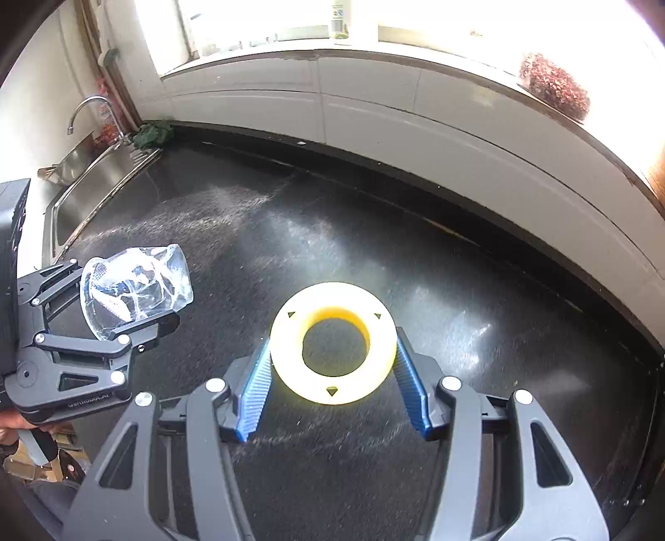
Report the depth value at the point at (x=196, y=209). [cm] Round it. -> Around 32 centimetres
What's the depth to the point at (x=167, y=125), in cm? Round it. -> Around 44 centimetres
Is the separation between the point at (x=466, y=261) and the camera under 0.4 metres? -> Yep
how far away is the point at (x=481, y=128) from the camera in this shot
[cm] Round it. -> Around 17 centimetres
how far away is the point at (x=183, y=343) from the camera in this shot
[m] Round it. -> Around 0.22 metres
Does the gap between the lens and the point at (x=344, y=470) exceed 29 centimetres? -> Nope
